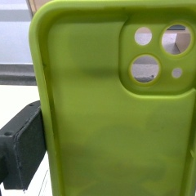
Let me know the depth of the lime-green phone case located at <123, 107>. Somewhere near 3.2 inches.
Depth reading at the spot at pixel <56, 55>? Somewhere near 3.0 inches.
Let me know the depth of the spot at pixel <13, 58>. 56.4 inches or so.
What's the range from the camera to the spot at pixel <79, 161>? Approximately 3.6 inches.
Tell me the distance between the camera and the spot at pixel <104, 142>. The camera is 3.4 inches from the spot at pixel <104, 142>.
Distance, the spot at pixel <11, 44> to the lime-green phone case located at <123, 107>? The distance is about 58.5 inches.
Determine the distance from the spot at pixel <104, 142> to the spot at pixel <13, 58>. approx 60.7 inches
Quick sanity check: the spot at pixel <11, 44> more than 24 inches out from the camera? Answer yes or no. Yes
